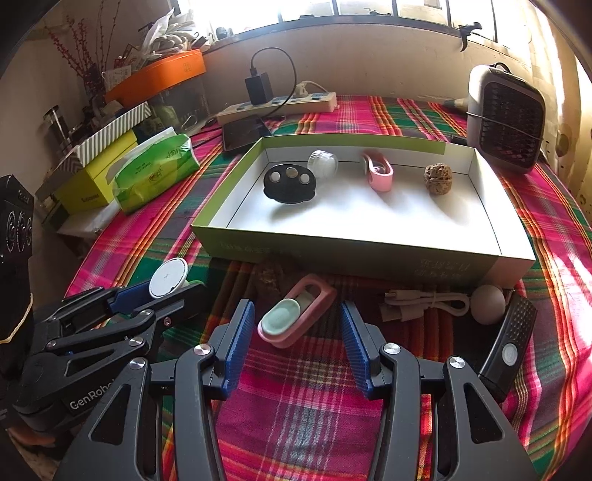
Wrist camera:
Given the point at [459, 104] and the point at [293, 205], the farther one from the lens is the point at [459, 104].
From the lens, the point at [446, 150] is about 0.179m away.
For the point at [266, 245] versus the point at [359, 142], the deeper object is the point at [359, 142].
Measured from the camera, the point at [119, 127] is 0.286m away.
